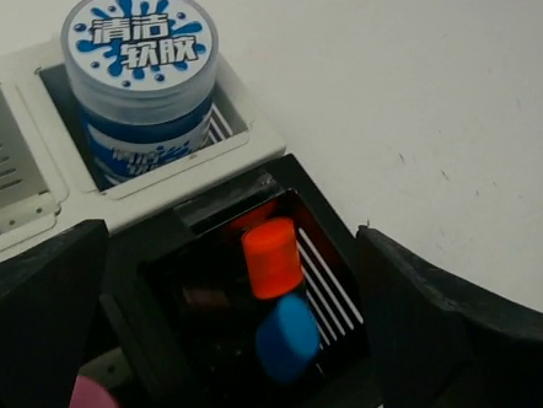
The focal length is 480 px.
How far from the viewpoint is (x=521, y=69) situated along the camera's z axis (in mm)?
468

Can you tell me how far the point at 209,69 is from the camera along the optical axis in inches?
7.74

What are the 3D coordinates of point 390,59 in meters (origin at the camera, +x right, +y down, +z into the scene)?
(0.109, -0.133, 0.443)

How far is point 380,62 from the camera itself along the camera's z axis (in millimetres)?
440

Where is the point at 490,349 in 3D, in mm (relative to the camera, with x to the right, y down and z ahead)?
(30, 20, 69)

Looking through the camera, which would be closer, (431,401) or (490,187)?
(431,401)

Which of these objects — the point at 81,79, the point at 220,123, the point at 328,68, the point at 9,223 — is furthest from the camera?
the point at 328,68

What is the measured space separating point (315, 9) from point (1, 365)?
43.8 cm

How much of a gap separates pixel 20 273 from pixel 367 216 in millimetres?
293

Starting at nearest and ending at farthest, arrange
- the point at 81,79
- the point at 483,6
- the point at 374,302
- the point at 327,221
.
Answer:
the point at 374,302
the point at 81,79
the point at 327,221
the point at 483,6

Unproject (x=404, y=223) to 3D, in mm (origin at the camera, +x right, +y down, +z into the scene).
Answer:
(99, 14, 368)

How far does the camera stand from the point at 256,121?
22.6cm

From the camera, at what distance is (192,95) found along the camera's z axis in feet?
0.635

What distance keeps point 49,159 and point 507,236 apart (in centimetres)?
33.1

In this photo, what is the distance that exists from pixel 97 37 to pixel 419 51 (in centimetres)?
34.9

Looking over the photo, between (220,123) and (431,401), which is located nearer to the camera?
(431,401)

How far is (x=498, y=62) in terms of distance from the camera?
467mm

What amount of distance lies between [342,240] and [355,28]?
31.2cm

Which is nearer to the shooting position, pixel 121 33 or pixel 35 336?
pixel 35 336

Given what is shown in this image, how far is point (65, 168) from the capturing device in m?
0.198

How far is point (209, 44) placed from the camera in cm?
19.7

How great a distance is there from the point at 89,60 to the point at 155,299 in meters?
0.095

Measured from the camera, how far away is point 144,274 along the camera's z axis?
18.5cm
